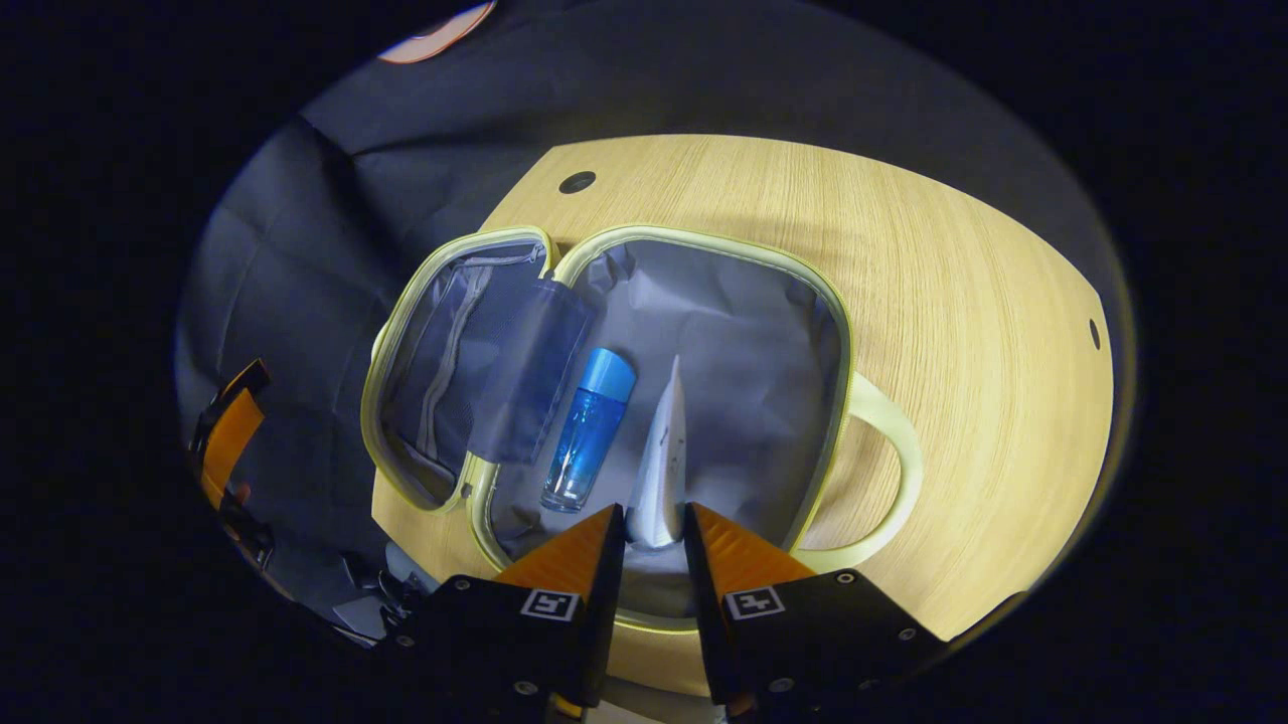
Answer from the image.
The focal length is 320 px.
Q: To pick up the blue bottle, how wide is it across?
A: 3.7 centimeters.
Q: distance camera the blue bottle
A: 22.7 centimeters.
